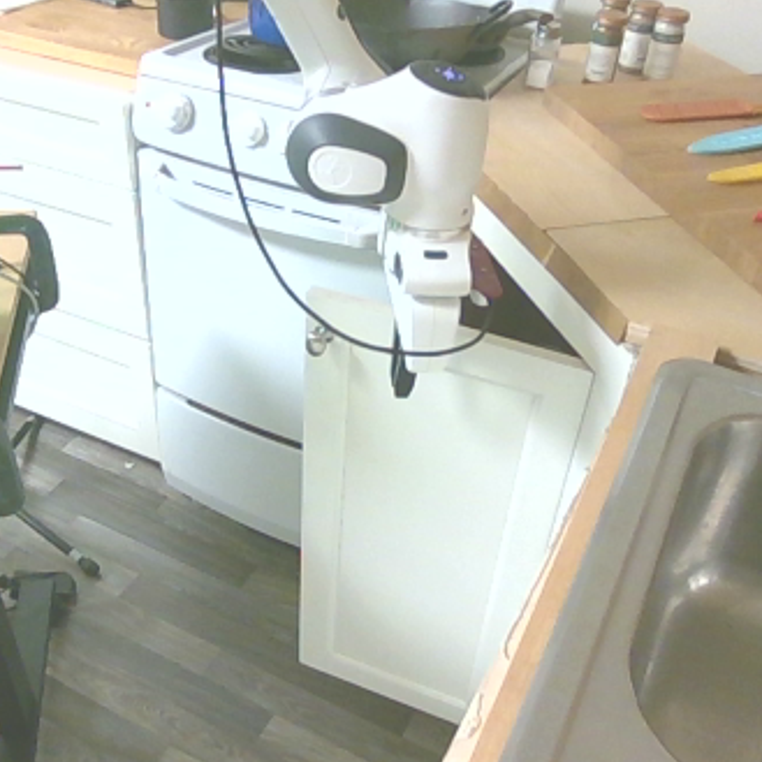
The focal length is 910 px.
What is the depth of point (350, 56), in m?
0.861
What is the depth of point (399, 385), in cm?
97.2
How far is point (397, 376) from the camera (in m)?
0.961
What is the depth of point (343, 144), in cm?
77.4
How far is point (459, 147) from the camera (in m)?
0.781
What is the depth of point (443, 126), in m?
0.770
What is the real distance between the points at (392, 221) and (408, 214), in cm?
2.0
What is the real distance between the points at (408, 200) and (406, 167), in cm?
3.6
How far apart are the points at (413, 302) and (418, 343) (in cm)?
4.0
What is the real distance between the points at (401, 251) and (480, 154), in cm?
10.9
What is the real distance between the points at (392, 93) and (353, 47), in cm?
11.7
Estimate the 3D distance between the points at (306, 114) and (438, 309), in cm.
20.7
